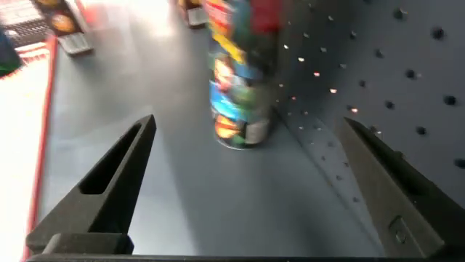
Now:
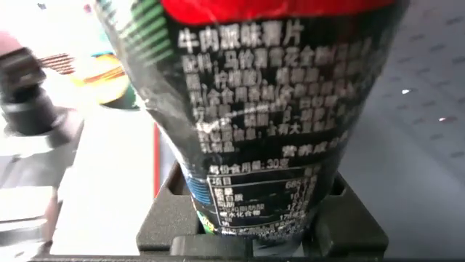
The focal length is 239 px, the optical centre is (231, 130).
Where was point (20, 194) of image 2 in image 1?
out of view
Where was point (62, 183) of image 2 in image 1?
out of view
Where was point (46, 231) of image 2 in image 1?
out of view
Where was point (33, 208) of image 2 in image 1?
out of view
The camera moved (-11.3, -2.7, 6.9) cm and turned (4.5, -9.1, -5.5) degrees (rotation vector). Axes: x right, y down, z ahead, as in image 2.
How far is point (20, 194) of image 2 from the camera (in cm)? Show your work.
In image 1: out of view, so can't triangulate
Depth by eye ≈ 35.5 cm
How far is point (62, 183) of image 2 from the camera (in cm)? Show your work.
In image 1: out of view, so can't triangulate
Depth by eye ≈ 38.0 cm
